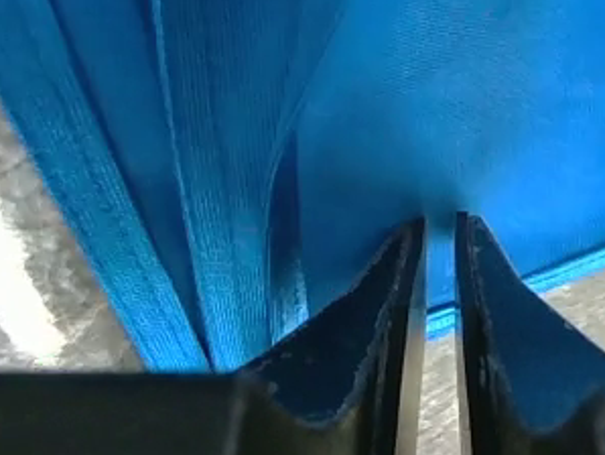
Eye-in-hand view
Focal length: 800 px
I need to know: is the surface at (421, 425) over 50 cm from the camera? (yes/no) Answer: no
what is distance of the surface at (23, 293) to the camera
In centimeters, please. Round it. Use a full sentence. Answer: From the viewpoint of this photo, the surface at (23, 293) is 13 cm away.
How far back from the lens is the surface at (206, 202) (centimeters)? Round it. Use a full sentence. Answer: From where the picture was taken, the surface at (206, 202) is about 12 cm away.
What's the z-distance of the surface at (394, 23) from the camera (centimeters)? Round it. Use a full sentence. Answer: The camera sees the surface at (394, 23) at a depth of 11 cm.
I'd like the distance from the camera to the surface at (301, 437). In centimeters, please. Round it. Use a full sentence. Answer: Relative to the camera, the surface at (301, 437) sits at a depth of 4 cm.
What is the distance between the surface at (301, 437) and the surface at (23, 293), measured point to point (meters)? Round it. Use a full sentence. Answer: The Euclidean distance from the surface at (301, 437) to the surface at (23, 293) measures 0.09 m.
